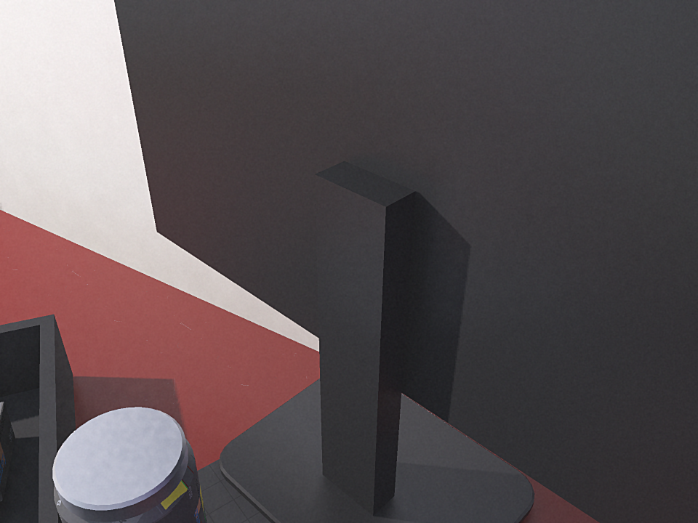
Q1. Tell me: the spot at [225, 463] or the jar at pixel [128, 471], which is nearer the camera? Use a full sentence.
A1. Between the spot at [225, 463] and the jar at pixel [128, 471], the one that comes first in depth is the jar at pixel [128, 471].

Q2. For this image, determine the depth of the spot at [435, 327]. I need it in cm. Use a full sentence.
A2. The spot at [435, 327] appears at a camera distance of 40.8 cm.

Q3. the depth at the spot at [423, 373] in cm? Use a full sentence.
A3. Relative to the camera, the spot at [423, 373] sits at a depth of 43.5 cm.

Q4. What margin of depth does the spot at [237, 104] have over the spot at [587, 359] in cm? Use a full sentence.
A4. How much farther the spot at [237, 104] is than the spot at [587, 359] from the camera: 12.2 cm.

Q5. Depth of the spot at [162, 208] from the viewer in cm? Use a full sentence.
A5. The spot at [162, 208] lies at roughly 60.5 cm from the camera.

